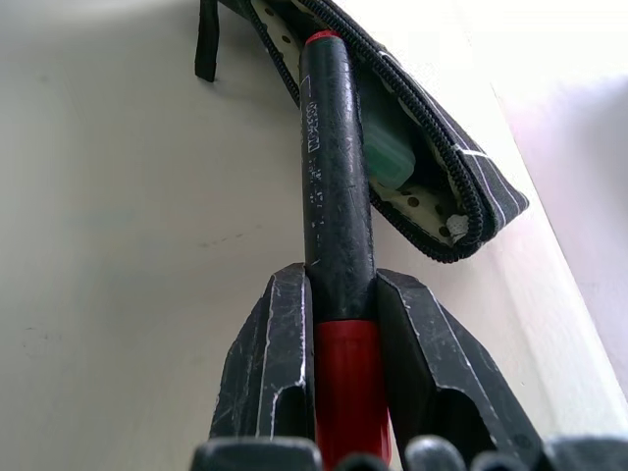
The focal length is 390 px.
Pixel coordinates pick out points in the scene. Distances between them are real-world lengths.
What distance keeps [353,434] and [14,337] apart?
0.121m

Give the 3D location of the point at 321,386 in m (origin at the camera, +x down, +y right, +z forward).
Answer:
(0.031, 0.003, 0.078)

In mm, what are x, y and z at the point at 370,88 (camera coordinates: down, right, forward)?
(-49, 20, 128)

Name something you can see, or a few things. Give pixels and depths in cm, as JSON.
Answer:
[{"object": "red marker", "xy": [334, 196], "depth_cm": 9.7}, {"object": "highlighter", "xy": [388, 147], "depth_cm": 12.3}]

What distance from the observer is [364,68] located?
12.9cm

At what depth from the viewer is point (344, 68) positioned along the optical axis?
0.116 meters

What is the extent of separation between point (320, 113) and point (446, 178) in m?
0.045

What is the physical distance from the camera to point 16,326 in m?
0.131

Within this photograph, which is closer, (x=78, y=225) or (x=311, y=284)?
(x=311, y=284)

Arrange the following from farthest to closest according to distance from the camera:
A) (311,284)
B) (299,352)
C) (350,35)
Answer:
(350,35), (311,284), (299,352)

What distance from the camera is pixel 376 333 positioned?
0.083 meters

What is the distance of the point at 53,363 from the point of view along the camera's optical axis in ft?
0.423

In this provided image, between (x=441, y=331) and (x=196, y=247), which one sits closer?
(x=441, y=331)

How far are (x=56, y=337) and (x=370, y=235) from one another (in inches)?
4.50

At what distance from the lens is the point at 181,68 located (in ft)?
0.602

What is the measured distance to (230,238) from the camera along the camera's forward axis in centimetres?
15.4

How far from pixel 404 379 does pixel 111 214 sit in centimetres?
13.2

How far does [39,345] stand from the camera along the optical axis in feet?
0.427
